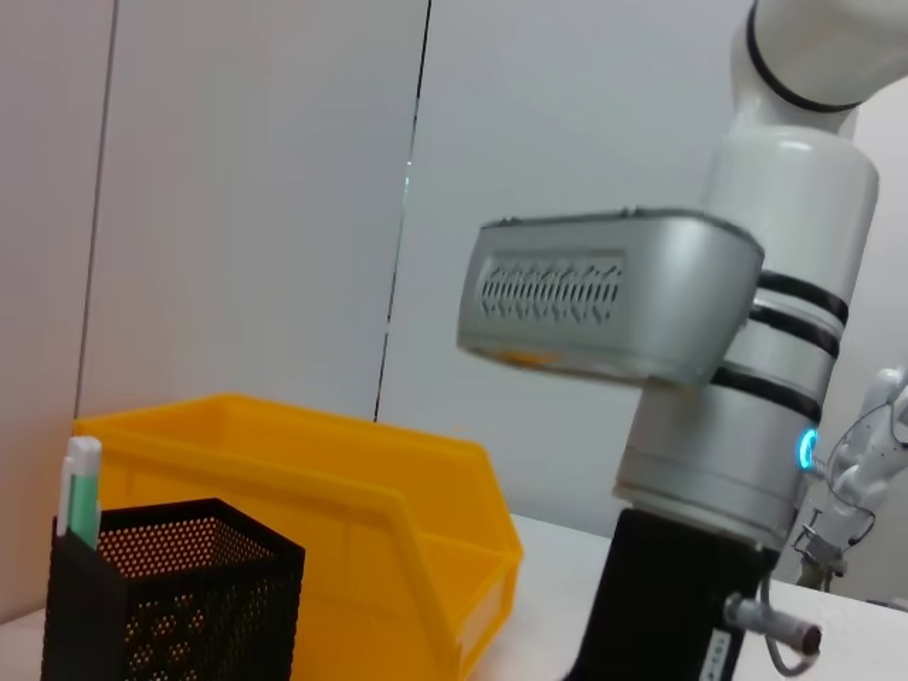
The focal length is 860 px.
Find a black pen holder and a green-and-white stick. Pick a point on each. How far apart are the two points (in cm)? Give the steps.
Black pen holder: pixel (185, 596), depth: about 30.3 cm
Green-and-white stick: pixel (78, 490), depth: about 32.2 cm
Offset across the image: about 5.6 cm
Depth offset = 32.2 - 30.3 = 1.9 cm
Straight-line distance = sqrt(offset across the image^2 + depth offset^2) = sqrt(5.6^2 + 1.9^2) = 5.9 cm
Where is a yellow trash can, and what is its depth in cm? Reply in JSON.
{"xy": [356, 484], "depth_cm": 40.2}
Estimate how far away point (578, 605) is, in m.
0.614
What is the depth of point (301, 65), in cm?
65.4
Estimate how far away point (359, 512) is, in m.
0.402
